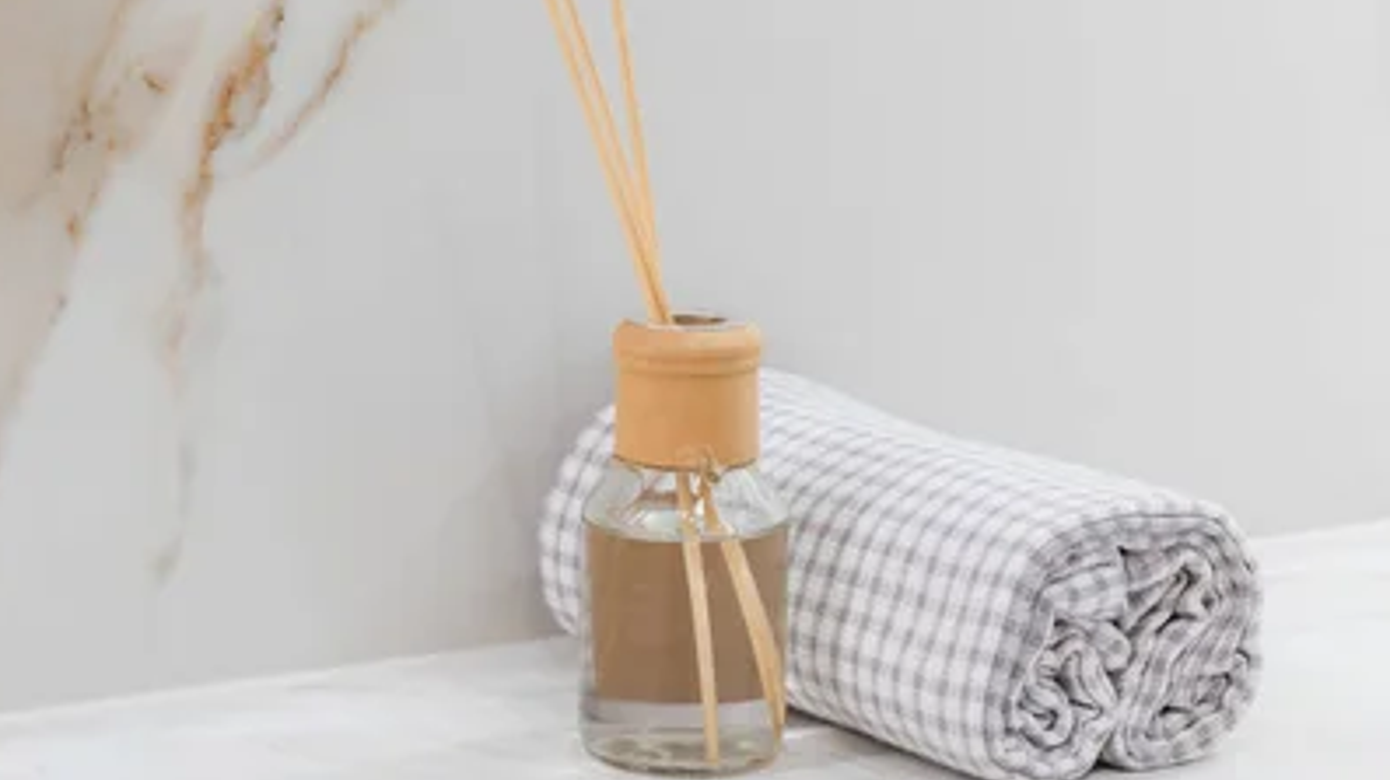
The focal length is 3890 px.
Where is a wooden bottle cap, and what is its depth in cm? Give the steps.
Position in the image: (687, 393)
Edges: (659, 466), (716, 320)
Size in pixels = √((716 − 659)² + (466 − 320)²) = 157 px
Actual size ≈ 4.0 cm
Depth = focal length × actual size / size in pixels = 3890 × 4.0 / 157 = 99.1 cm
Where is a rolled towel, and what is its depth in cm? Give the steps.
Position in the image: (982, 596)
Edges: (561, 470), (1255, 680)
Size in pixels = √((1255 − 561)² + (680 − 470)²) = 725 px
Actual size ≈ 18.5 cm
Depth = focal length × actual size / size in pixels = 3890 × 18.5 / 725 = 99.3 cm
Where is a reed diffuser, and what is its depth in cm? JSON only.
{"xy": [663, 459], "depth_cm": 99.7}
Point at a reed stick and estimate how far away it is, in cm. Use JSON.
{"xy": [642, 250], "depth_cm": 101.8}
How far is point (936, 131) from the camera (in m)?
1.153
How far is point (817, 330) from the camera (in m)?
1.143
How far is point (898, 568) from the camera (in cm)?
100.1
